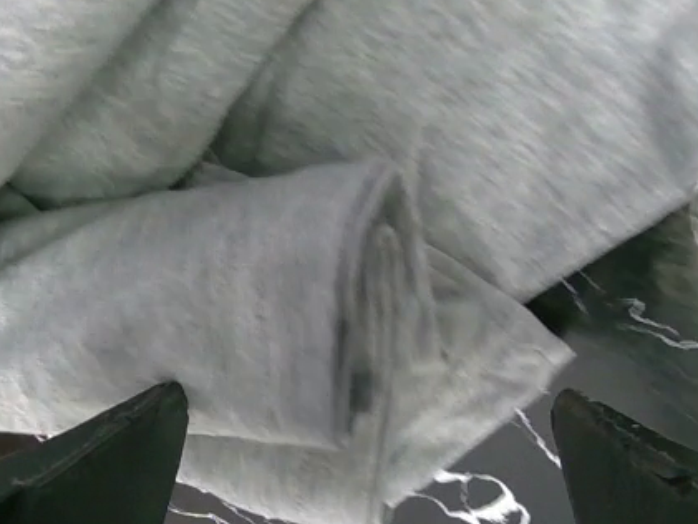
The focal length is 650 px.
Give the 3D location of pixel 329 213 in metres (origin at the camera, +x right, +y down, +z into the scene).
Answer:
(-0.004, -0.010, 0.134)

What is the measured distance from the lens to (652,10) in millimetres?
130

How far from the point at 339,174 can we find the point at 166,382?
6.0 centimetres

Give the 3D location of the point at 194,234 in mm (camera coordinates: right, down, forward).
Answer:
(-34, -6, 144)

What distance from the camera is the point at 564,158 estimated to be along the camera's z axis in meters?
0.149

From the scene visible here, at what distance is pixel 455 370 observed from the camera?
17.8 centimetres

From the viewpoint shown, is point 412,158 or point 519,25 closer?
point 519,25

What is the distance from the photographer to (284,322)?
0.136 m

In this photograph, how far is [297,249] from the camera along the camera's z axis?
0.134 meters

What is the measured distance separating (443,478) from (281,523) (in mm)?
77

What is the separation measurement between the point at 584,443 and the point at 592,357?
4.8 centimetres

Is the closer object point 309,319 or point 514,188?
point 309,319

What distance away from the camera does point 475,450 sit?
19.8cm

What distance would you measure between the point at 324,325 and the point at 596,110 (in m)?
0.075

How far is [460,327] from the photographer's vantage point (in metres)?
0.175

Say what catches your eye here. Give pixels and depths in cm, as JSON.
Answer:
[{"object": "grey shirt", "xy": [242, 300], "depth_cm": 13.8}]

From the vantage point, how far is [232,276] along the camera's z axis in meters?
0.138

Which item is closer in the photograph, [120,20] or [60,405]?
[120,20]
